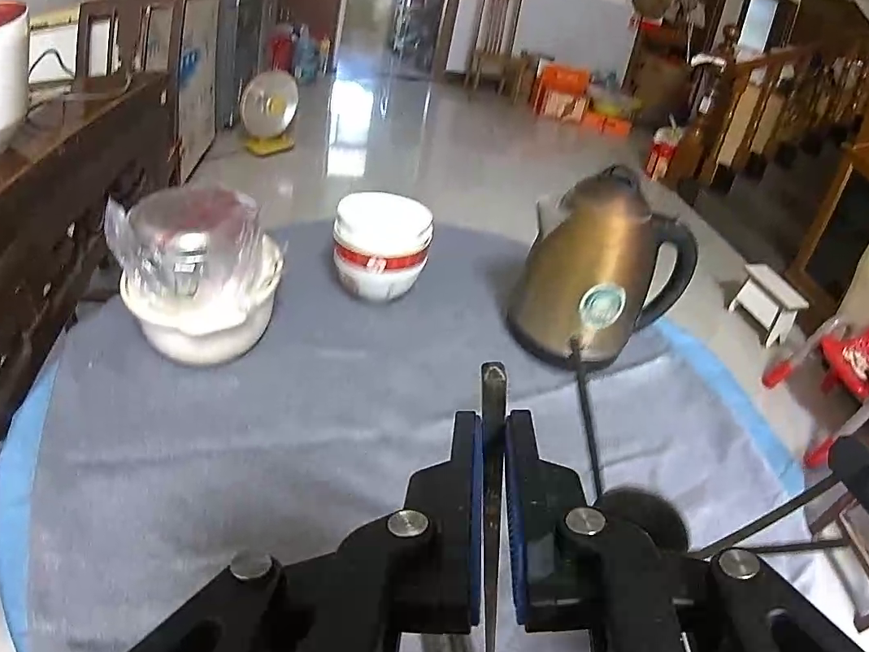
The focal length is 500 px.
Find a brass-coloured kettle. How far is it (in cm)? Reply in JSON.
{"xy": [591, 262], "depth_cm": 52.3}
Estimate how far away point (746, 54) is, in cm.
263.4
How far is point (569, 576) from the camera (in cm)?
7.2
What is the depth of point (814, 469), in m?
1.306
